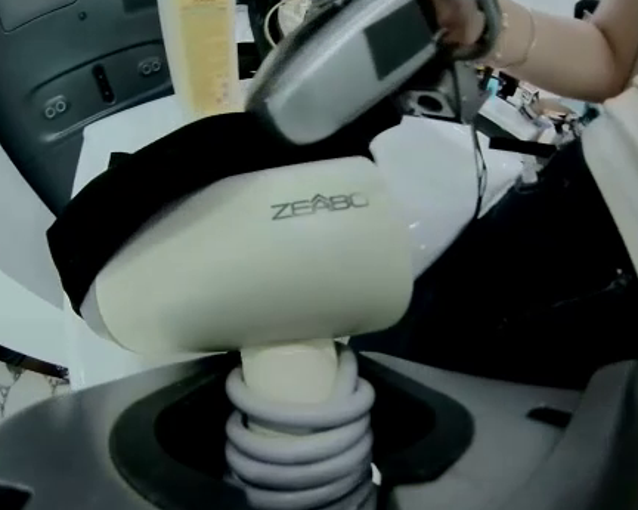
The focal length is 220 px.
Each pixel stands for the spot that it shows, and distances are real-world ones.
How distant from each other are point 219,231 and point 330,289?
0.149 ft

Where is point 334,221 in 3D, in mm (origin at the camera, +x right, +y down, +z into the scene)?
(6, -12, 78)

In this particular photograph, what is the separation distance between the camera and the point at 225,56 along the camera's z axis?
239mm

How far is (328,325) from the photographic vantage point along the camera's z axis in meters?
0.086

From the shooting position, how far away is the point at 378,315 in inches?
3.46

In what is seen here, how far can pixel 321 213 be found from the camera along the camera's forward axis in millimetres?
78

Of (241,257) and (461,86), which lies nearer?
(241,257)

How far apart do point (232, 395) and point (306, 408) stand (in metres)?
0.030

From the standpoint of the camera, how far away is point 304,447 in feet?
0.227

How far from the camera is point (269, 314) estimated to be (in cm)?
7.9

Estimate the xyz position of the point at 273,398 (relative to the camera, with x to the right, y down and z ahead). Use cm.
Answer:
(-1.7, 5.7, 7.9)

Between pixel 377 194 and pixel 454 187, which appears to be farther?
pixel 454 187

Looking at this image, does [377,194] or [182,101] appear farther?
[182,101]

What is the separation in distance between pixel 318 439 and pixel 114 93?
65.4 centimetres

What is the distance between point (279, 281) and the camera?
7.7 centimetres

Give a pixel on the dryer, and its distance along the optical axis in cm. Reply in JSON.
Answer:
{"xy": [265, 257], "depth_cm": 7.6}

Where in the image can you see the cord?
(300, 451)

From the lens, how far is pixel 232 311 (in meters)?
0.077

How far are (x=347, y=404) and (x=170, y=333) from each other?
0.075m
